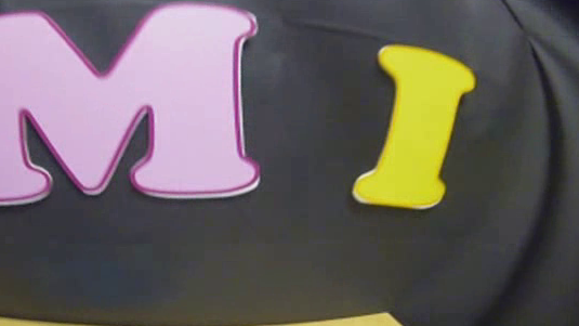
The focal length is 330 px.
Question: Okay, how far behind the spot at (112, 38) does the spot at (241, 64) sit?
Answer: Around 0.067 m

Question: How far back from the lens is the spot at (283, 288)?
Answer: Around 0.515 m

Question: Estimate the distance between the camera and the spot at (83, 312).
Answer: Around 0.394 m

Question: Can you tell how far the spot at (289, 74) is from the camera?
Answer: Around 0.398 m

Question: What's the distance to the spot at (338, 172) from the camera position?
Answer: Around 0.472 m

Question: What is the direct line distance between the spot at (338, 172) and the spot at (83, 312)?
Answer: Around 0.472 m

